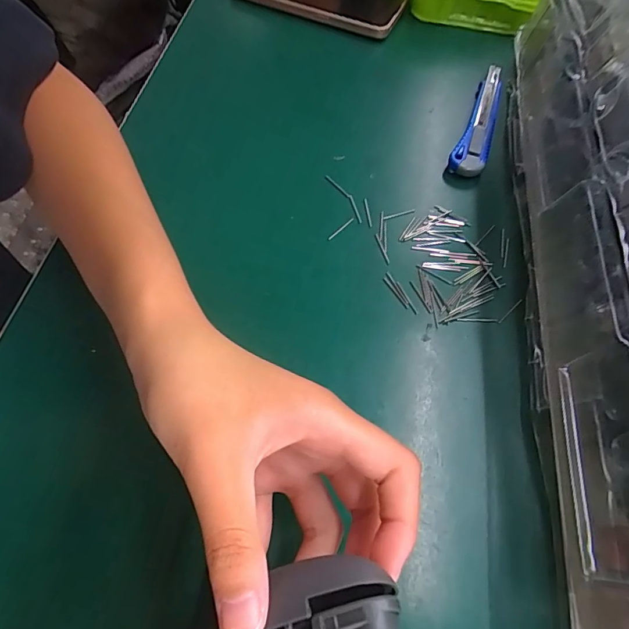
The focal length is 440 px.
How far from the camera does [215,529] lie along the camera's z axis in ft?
0.440

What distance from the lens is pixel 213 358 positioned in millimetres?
167

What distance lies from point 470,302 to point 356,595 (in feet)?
0.599

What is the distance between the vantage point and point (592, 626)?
0.181m

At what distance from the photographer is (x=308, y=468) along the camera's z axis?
0.585ft

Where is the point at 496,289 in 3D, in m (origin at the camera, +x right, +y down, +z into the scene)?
(0.112, -0.016, 0.271)

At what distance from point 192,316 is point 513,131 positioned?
287mm

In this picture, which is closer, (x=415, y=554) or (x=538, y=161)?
(x=415, y=554)

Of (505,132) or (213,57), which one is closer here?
(505,132)

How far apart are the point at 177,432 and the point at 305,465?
0.058 m

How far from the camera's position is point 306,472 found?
0.180 meters

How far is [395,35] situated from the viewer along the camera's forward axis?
422 mm

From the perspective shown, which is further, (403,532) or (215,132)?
(215,132)

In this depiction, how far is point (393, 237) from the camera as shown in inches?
11.27

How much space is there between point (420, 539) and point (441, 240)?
17.7 cm

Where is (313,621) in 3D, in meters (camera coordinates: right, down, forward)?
(0.000, 0.090, 0.128)

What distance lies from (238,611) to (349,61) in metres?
0.449

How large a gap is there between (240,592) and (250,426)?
4.9 centimetres

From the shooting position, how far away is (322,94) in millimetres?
497

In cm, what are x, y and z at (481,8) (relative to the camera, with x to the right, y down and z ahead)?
(15.0, -27.6, 39.4)

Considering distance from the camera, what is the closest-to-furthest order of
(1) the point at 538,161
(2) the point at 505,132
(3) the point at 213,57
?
1. (1) the point at 538,161
2. (2) the point at 505,132
3. (3) the point at 213,57

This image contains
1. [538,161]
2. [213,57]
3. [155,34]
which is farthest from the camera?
[155,34]

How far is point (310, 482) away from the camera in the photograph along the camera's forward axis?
182 mm
